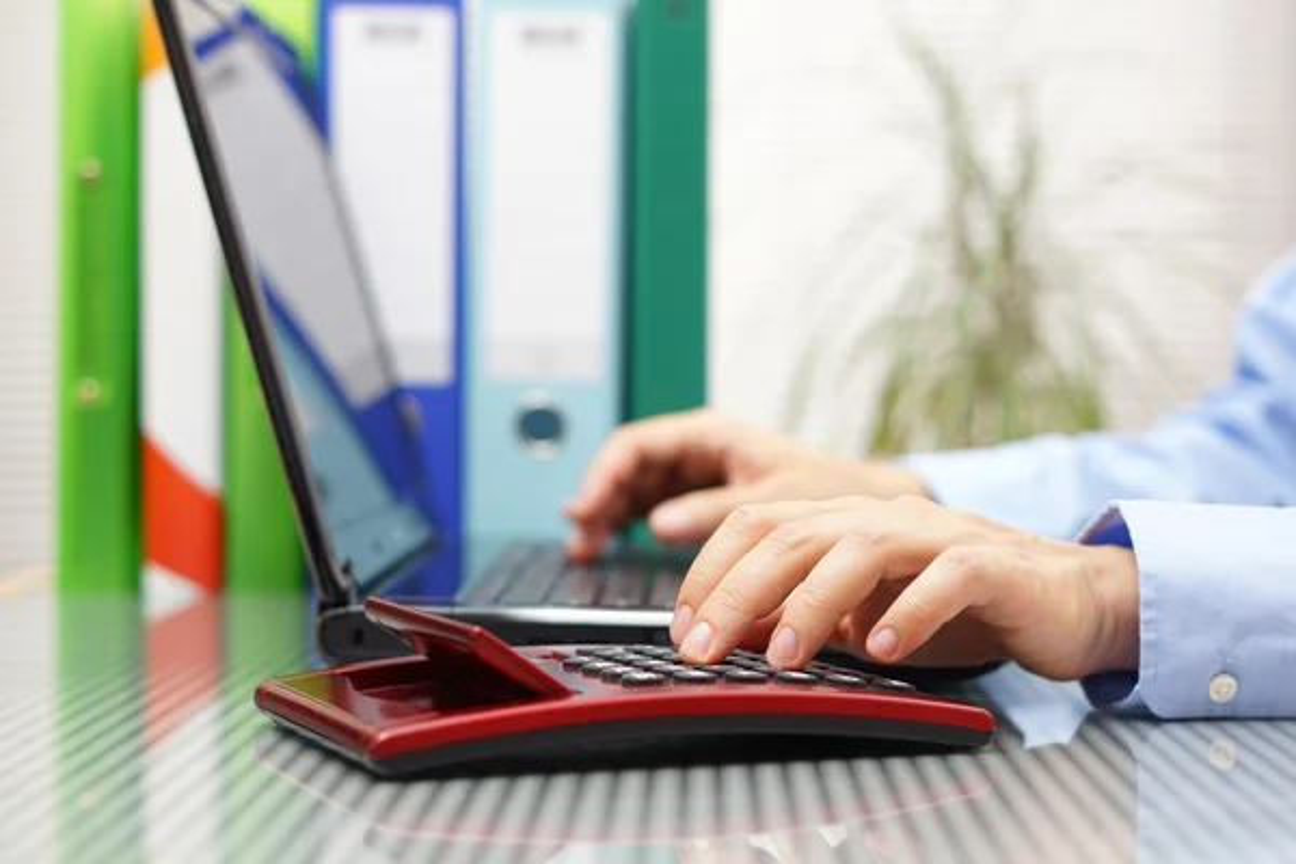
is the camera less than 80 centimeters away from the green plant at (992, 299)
no

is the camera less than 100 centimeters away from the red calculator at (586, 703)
yes

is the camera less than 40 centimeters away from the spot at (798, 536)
no

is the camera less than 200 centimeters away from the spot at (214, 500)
yes

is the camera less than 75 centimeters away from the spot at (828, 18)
no

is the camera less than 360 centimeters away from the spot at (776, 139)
yes

